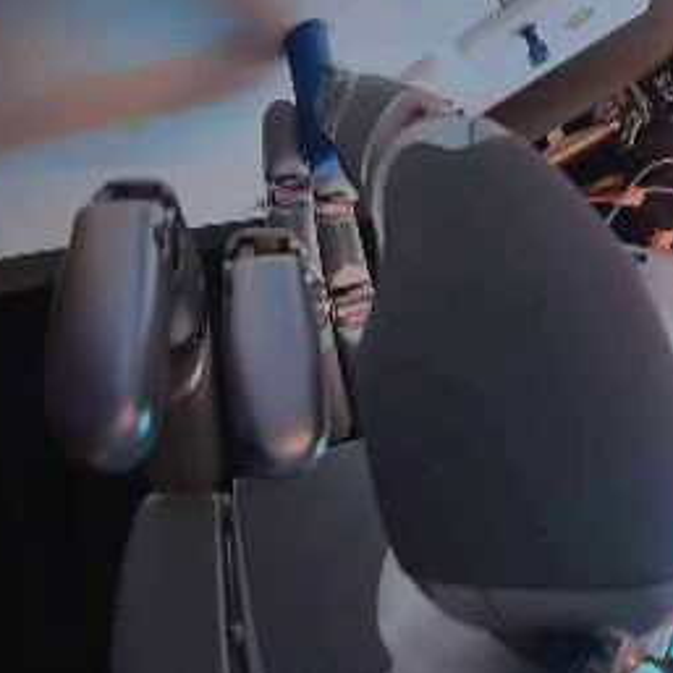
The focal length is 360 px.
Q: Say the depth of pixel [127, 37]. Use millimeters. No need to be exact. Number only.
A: 87
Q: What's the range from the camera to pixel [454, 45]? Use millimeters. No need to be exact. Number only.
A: 161
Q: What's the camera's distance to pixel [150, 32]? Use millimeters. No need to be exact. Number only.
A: 90
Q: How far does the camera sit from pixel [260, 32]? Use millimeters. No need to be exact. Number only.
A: 111
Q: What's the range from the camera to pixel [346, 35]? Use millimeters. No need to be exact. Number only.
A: 129
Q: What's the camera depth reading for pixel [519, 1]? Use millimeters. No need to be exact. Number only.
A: 129
